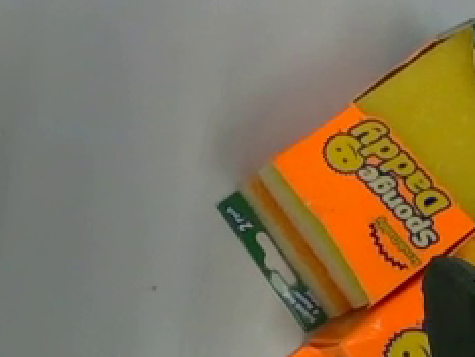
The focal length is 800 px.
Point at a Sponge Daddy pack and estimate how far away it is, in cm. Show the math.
Pixel: (376, 195)
Opposite edges: (345, 110), (448, 248)
Apparent span = sqrt((448 - 345)^2 + (248 - 110)^2) = 172 px
Real span: about 6.9 cm
Distance = focal length * real span / apparent span = 800 * 6.9 / 172 = 32.1 cm
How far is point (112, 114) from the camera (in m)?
0.352
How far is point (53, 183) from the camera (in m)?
0.342
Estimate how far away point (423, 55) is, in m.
0.332
